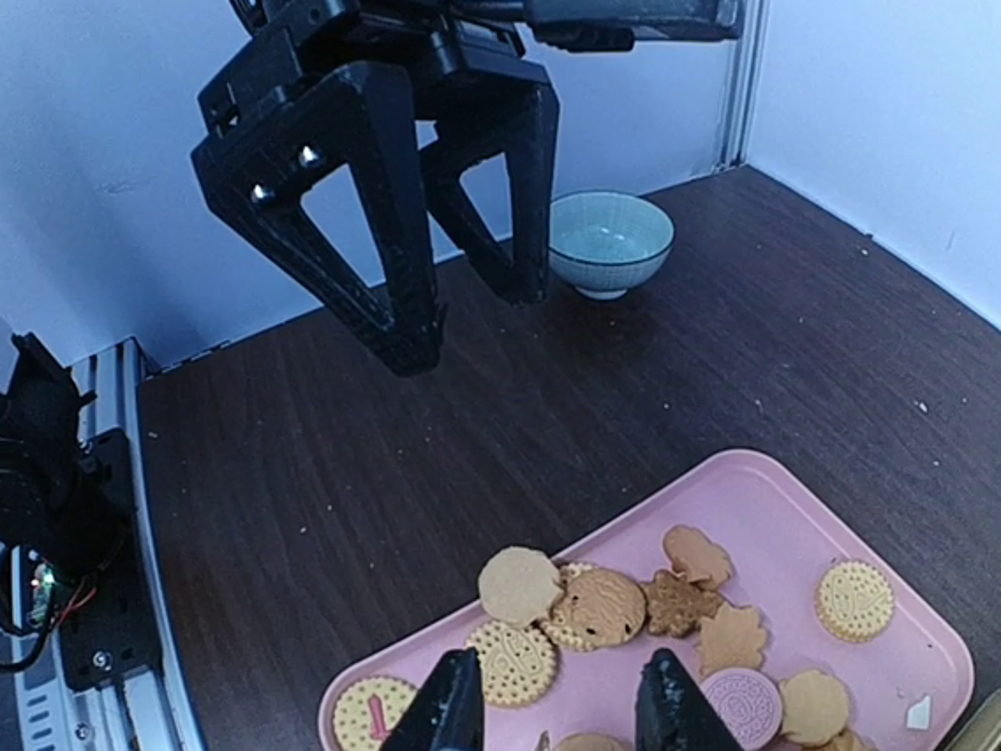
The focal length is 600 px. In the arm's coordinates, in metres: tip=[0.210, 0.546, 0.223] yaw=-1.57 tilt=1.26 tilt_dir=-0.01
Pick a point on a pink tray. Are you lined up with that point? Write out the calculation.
Pink tray: at (778, 531)
Spot straight below the gripper: below the image
Offset right in the image ≈ 0.133 m
Offset up in the image ≈ 0.144 m
Image right, in the arm's axes = (cos(yaw), sin(yaw)) = (cos(-1.57), sin(-1.57)) = (0.001, -1.000)
Image up, in the arm's axes = (-sin(yaw), cos(yaw)) = (1.000, 0.001)
Move = offset right * image right + offset up * image up = 0.133 * (0.001, -1.000) + 0.144 * (1.000, 0.001) = (0.144, -0.133) m
New position = tip + move = (0.210, 0.546) + (0.144, -0.133) = (0.354, 0.413) m
Length of the move = sqrt(0.144^2 + (-0.133)^2) = 0.196 m
Lined up (within 0.02 m)? 0.196 >= 0.02, so no
